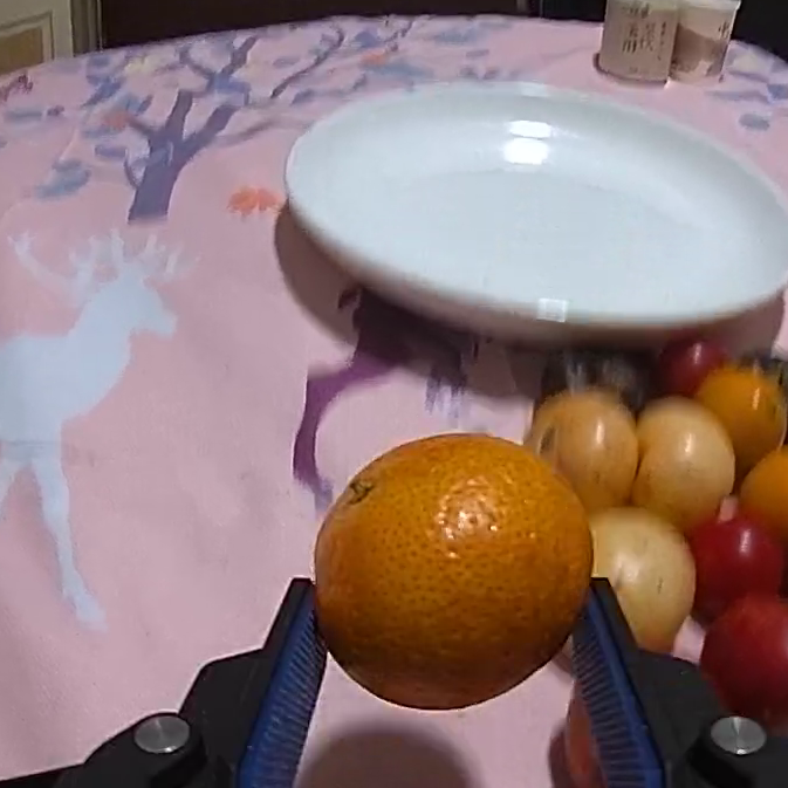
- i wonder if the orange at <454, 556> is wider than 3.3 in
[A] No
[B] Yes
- A
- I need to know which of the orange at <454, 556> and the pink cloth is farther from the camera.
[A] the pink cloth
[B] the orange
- A
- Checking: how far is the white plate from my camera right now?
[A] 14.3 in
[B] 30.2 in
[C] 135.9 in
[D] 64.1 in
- A
